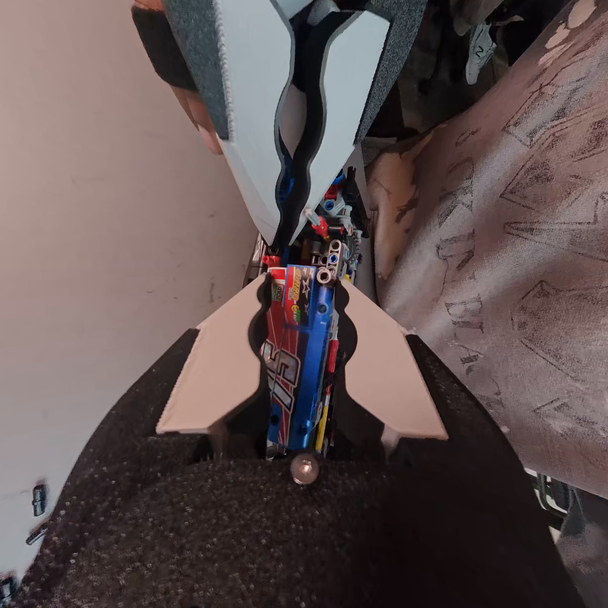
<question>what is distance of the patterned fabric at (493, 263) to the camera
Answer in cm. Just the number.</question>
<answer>20</answer>
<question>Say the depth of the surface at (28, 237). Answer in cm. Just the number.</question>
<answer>15</answer>
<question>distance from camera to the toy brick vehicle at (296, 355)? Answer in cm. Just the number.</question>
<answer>14</answer>
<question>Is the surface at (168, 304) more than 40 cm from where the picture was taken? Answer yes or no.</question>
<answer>No</answer>
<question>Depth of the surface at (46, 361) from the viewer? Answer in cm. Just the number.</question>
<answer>15</answer>
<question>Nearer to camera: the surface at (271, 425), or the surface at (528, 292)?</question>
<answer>surface at (271, 425)</answer>
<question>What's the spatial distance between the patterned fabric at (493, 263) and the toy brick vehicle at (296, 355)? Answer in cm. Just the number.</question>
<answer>18</answer>
